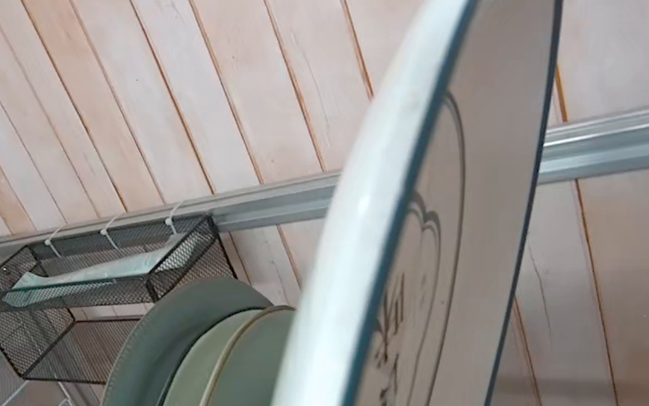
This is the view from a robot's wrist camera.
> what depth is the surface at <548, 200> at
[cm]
Roughly 49 centimetres.
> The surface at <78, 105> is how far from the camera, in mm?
Close to 627 millimetres.
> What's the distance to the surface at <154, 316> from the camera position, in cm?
Around 33 centimetres.
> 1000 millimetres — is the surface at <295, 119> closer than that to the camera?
yes
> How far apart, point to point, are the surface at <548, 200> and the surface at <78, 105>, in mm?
Around 501 millimetres.
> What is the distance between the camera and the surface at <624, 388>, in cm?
54 centimetres, roughly.
